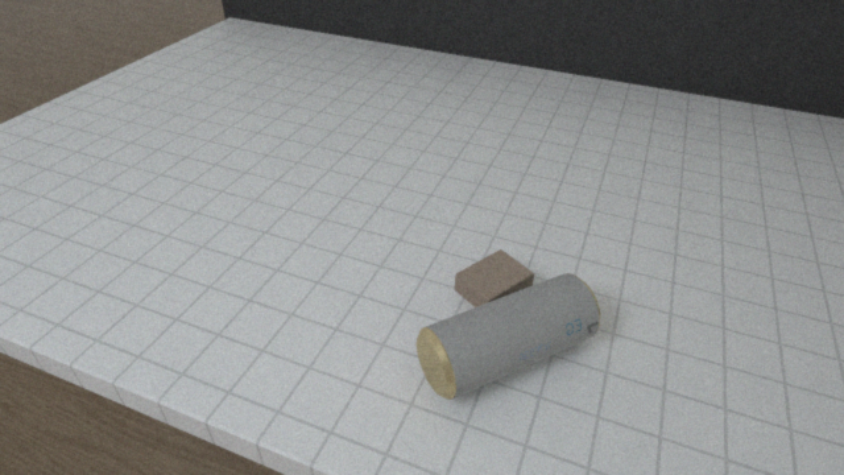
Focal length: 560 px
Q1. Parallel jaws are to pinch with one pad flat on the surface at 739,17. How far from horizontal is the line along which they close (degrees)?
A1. 0 deg.

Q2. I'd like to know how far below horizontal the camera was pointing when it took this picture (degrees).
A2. 39 deg.

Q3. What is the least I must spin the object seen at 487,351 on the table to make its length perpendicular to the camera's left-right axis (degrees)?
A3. 62 deg.

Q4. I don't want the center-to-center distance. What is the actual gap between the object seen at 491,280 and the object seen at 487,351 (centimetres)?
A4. 1.4 cm.

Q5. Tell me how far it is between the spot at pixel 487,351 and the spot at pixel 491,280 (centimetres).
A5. 10.0 cm.

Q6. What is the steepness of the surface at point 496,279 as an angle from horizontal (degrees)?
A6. 0 deg.

